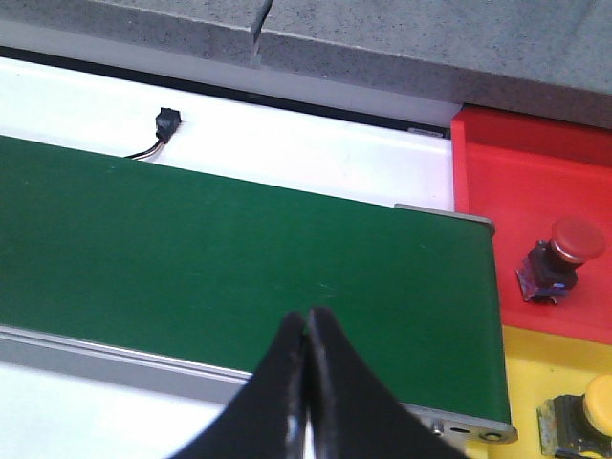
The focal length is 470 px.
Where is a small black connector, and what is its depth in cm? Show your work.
Position in the image: (168, 119)
Edges: (158, 138), (173, 110)
Size in pixels = sqrt((173 - 158)**2 + (138 - 110)**2) = 32 px
True size ~ 3.5 cm
Depth = focal length * true size / size in pixels = 470 * 3.5 / 32 = 51.4 cm
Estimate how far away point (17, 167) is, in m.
0.36
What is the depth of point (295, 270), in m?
0.33
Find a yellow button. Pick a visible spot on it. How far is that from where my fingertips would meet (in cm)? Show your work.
Where the fingertips would meet: pixel (315, 347), depth ~ 11.7 cm
Yellow button: pixel (598, 397), depth ~ 28.2 cm
Forward = object depth - fingertip depth = 28.2 - 11.7 = 16.5 cm
Right of the fingertips ~ 17.3 cm
Down from the fingertips ~ 7.5 cm
Total distance = sqrt(forward**2 + right**2 + down**2) = sqrt(16.5**2 + 17.3**2 + 7.5**2) = 25.1 cm
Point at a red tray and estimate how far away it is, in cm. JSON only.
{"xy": [528, 171], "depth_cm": 50.4}
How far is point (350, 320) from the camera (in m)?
0.31
